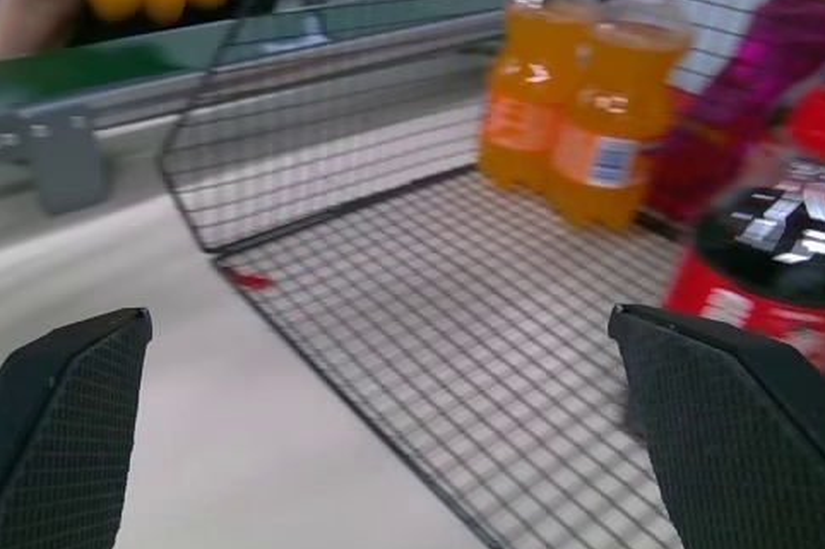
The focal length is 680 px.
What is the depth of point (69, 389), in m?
0.07
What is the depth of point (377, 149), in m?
0.52
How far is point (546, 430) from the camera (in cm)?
30.0
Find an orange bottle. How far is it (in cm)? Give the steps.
Position in the image: (622, 110)
Endpoints: (584, 74), (672, 101)
Apparent span = √((672 − 584)² + (101 − 74)²) = 92 px
Physical span ≈ 5.1 cm
Depth = focal length × physical span ÷ apparent span = 680 × 5.1 ÷ 92 = 37.7 cm
